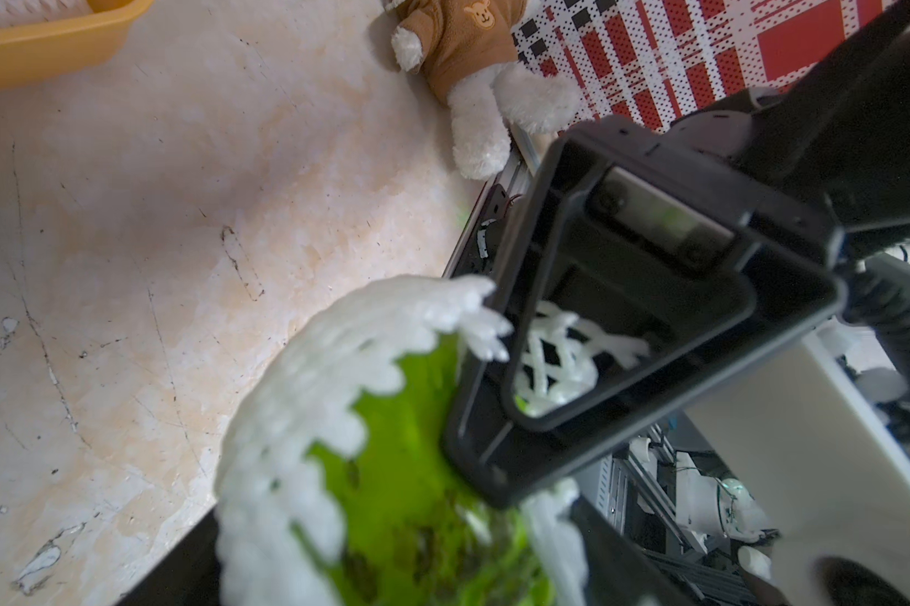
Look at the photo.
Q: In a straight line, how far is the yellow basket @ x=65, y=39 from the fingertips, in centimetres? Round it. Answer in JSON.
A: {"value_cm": 26}
